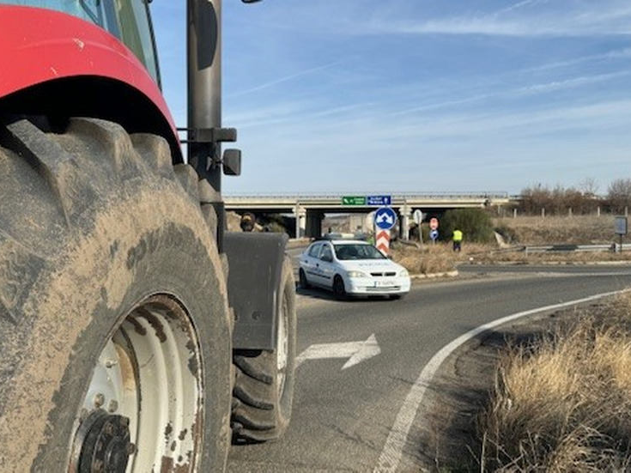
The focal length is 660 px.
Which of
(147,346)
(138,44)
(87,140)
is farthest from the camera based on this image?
(138,44)

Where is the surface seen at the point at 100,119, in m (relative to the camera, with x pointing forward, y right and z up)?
(1.97, -0.64, 0.35)

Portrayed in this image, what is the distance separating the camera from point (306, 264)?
19156 mm

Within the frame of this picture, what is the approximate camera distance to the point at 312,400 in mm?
6140

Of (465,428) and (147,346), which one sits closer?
(147,346)

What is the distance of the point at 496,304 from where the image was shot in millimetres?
14742

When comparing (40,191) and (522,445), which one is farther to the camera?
(522,445)

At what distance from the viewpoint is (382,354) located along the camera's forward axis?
8.68 metres

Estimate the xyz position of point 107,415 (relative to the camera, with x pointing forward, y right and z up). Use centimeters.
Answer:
(201, -64, -55)

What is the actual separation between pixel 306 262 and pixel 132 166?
17.4 meters

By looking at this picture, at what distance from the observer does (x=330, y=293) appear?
1830cm

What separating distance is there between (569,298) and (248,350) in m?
13.9

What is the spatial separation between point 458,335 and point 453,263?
60.5 feet

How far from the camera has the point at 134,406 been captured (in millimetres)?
2360

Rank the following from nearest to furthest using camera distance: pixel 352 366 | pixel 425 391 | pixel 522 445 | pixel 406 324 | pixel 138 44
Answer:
pixel 138 44
pixel 522 445
pixel 425 391
pixel 352 366
pixel 406 324

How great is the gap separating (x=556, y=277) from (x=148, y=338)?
74.1 feet

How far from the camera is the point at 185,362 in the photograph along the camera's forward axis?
2380 mm

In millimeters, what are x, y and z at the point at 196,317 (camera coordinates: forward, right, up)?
(2327, -422, -286)

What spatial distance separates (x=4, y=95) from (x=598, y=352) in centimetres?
598

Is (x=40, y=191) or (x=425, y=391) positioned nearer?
(x=40, y=191)

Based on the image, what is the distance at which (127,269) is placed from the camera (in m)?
1.74

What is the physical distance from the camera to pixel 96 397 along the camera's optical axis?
2135mm

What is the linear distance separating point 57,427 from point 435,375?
6312 millimetres
